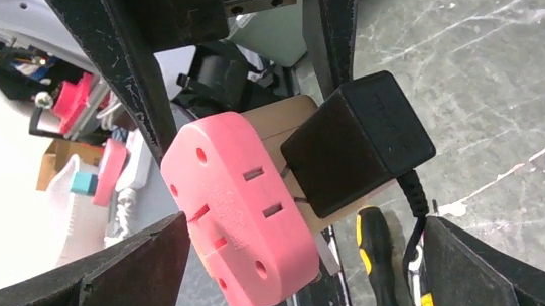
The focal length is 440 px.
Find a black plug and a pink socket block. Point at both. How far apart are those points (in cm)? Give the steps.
Black plug: at (361, 143), depth ≈ 13.9 cm
Pink socket block: at (251, 236), depth ≈ 13.4 cm
Difference across the image ≈ 4.4 cm
Depth difference = 13.9 - 13.4 = 0.5 cm
Distance = √(difference across the image² + depth difference²) = √(4.4² + 0.5²) = 4.4 cm
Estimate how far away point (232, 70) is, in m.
0.486
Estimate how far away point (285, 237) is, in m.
0.133
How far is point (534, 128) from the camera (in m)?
0.335
